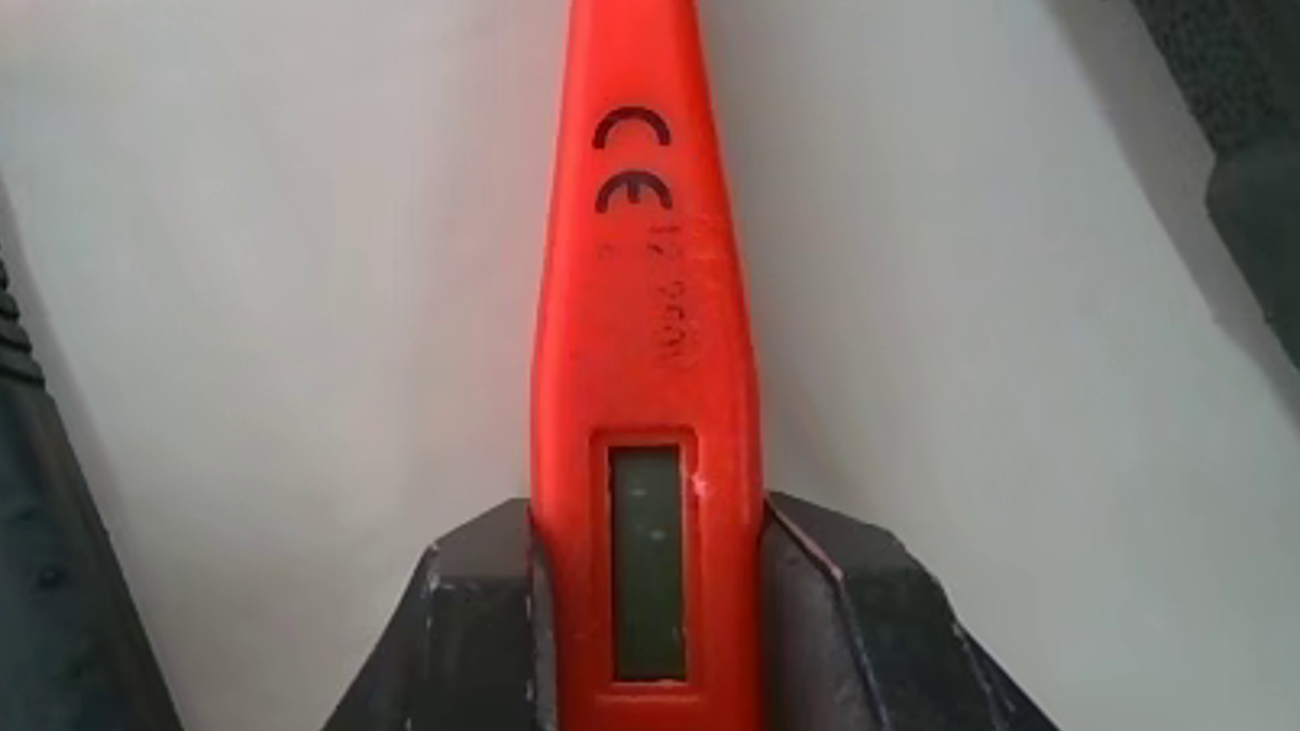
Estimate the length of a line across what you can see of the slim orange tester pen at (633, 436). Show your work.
True span ~ 1.6 cm
Edges: (533, 439), (756, 433)
Span in pixels = sqrt((756 - 533)**2 + (439 - 433)**2) = 223 px
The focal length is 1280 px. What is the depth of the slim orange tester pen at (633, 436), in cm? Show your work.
Depth = focal length * true span / span in pixels = 1280 * 1.6 / 223 = 9.2 cm
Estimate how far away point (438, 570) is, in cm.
8.3
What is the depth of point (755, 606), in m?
0.09
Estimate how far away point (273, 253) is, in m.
0.10
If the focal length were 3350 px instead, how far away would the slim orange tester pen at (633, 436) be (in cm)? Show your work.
Depth = focal length * true span / span in pixels = 3350 * 1.6 / 223 = 24.0 cm
